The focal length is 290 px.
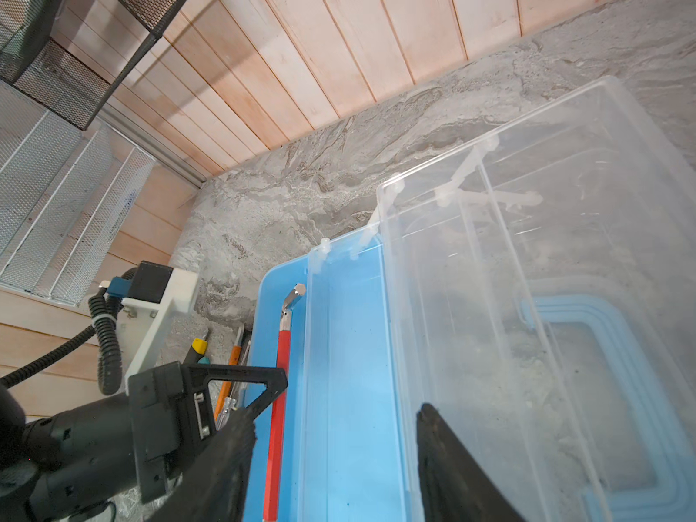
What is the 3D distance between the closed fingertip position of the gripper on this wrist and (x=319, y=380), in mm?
232

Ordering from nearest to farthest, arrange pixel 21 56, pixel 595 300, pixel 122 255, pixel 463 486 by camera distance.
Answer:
1. pixel 463 486
2. pixel 595 300
3. pixel 21 56
4. pixel 122 255

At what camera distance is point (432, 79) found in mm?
448

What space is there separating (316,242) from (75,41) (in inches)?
23.56

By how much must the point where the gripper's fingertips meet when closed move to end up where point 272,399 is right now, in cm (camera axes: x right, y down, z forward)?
(-5.2, 5.2, 13.1)

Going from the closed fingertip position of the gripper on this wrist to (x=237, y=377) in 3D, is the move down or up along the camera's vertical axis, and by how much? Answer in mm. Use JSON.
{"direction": "down", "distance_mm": 34}

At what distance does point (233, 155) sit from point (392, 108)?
44.0cm

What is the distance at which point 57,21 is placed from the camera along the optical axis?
1.565 ft

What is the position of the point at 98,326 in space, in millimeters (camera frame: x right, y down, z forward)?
(-182, 45, 200)

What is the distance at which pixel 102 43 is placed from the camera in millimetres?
500

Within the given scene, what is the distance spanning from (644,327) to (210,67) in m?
0.65

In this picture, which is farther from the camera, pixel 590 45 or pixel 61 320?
pixel 61 320

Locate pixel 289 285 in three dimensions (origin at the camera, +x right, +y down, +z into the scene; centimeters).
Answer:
(-7.2, 2.7, 34.6)

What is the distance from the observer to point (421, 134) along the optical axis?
0.38 m

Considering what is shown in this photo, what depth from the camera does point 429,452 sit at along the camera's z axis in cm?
8.4

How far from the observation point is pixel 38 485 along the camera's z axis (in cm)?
15.1

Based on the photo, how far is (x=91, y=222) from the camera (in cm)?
53.7

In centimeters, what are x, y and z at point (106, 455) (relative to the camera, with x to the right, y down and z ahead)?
(-14.4, 10.8, 16.5)

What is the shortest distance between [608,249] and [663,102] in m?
0.13

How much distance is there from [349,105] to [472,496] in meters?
0.56

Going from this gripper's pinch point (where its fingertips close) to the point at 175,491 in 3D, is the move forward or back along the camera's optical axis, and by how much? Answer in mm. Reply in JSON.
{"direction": "back", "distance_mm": 33}

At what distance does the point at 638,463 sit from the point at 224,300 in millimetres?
484

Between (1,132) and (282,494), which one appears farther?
(1,132)

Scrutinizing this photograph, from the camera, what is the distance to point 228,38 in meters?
0.46

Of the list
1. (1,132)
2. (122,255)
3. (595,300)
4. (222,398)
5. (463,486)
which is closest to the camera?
(463,486)

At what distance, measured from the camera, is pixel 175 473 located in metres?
0.17

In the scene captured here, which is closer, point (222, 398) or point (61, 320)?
point (222, 398)
